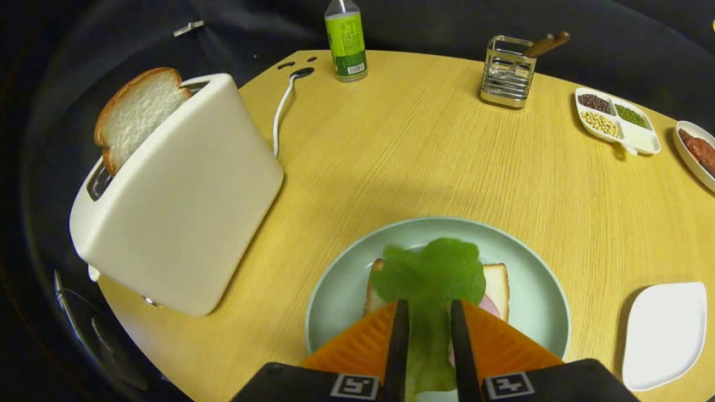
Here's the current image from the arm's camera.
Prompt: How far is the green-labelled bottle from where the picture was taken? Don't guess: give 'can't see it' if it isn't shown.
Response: I'd say 0.376 m.

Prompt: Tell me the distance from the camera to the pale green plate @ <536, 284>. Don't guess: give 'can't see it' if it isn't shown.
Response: Maybe 0.176 m.

